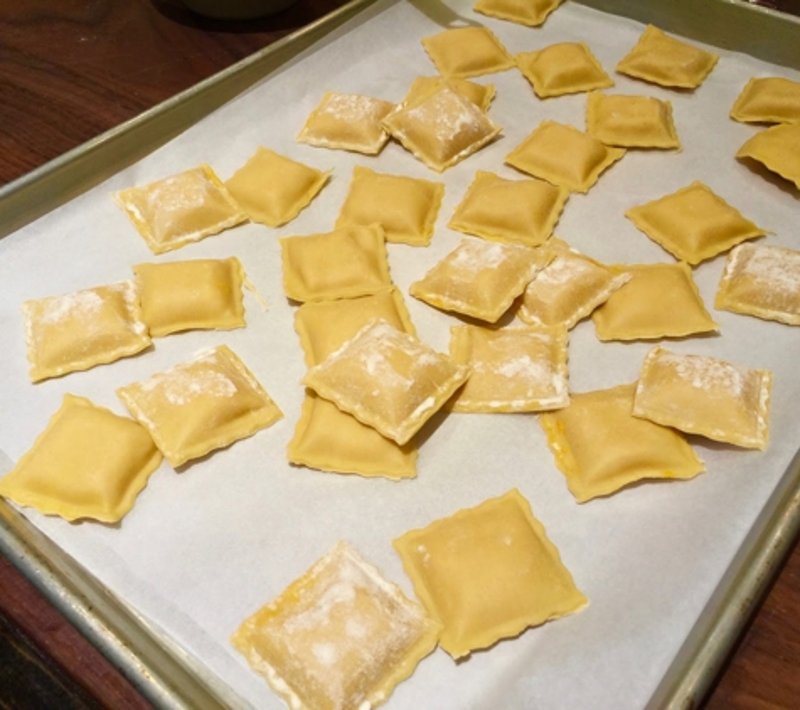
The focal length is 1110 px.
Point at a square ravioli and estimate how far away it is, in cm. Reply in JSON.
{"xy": [487, 574], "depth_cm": 40.4}
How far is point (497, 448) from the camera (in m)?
0.45
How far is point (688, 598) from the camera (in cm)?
39.5
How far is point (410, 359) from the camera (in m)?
0.45
